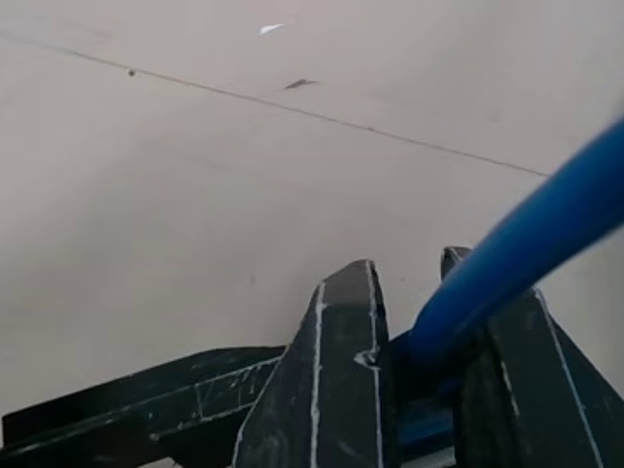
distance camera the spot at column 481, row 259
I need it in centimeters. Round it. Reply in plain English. The distance between the lens and the spot at column 481, row 259 is 7 centimeters.
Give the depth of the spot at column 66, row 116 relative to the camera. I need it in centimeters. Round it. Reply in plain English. In camera coordinates, the spot at column 66, row 116 has a depth of 29 centimeters.
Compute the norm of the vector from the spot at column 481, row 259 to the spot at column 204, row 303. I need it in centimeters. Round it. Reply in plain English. The direct distance between the spot at column 481, row 259 and the spot at column 204, row 303 works out to 16 centimeters.
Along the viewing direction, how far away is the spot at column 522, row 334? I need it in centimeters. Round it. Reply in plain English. In this image, the depth of the spot at column 522, row 334 is roughly 7 centimeters.
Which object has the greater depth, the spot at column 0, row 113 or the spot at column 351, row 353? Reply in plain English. Given the spot at column 0, row 113 and the spot at column 351, row 353, the farther one from the lens is the spot at column 0, row 113.
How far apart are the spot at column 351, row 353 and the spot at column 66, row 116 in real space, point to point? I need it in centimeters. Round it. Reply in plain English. A straight line from the spot at column 351, row 353 to the spot at column 66, row 116 would be 25 centimeters long.
